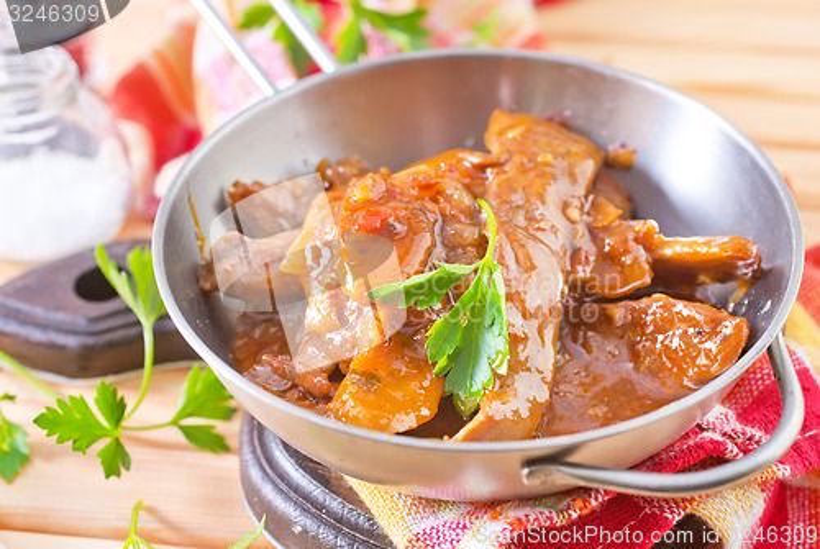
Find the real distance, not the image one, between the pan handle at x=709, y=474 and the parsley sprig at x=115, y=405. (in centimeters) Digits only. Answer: 22.0
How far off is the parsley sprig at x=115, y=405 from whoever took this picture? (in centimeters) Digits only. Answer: 49.1
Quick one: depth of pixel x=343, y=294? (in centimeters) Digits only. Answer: 44.2
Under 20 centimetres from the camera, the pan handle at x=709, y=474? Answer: No
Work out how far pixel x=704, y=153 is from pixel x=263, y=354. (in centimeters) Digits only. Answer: 18.3
